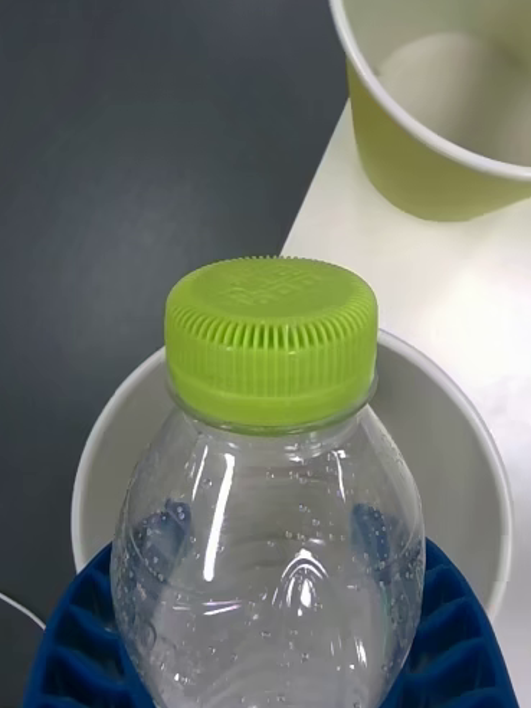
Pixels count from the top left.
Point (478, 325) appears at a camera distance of 47.4 centimetres.
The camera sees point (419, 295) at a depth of 47.8 centimetres.
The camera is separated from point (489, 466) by 25.6 centimetres.
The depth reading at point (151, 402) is 29.1 centimetres.
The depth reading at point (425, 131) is 25.0 centimetres.
